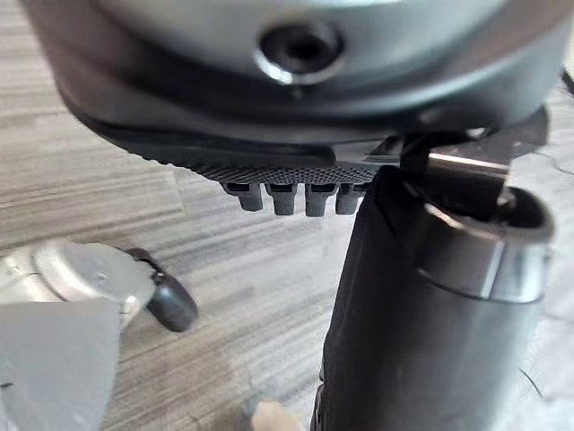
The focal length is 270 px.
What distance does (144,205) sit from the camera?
0.544 m

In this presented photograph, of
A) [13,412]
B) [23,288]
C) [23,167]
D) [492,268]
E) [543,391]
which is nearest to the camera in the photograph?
[492,268]

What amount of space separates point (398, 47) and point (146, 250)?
0.590 m

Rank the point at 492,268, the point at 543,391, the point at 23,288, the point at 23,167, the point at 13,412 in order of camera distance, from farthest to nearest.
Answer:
the point at 543,391
the point at 23,167
the point at 23,288
the point at 13,412
the point at 492,268

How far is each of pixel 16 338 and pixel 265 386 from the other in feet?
1.684

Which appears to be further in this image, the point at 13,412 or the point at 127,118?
the point at 13,412

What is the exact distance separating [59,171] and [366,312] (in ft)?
2.187

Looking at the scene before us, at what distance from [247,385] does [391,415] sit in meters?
0.586

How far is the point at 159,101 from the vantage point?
51mm

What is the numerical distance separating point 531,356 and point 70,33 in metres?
1.327

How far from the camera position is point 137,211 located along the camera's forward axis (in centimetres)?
54.0

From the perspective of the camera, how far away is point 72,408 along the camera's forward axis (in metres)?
0.147

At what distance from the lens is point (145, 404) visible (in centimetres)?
50.4

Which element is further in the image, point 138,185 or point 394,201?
point 138,185

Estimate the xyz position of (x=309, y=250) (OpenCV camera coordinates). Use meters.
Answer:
(0.027, 0.050, 0.644)

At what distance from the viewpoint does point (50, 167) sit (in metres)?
0.509

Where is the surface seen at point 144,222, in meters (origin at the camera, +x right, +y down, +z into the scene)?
(-0.309, -0.016, 0.541)

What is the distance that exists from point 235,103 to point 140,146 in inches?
1.15

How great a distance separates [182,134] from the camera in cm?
5.8

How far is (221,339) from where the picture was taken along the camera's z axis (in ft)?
1.833

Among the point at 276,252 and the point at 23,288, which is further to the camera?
the point at 276,252

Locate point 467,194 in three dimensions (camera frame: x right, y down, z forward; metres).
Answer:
(0.032, -0.007, 0.052)

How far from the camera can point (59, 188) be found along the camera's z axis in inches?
20.00
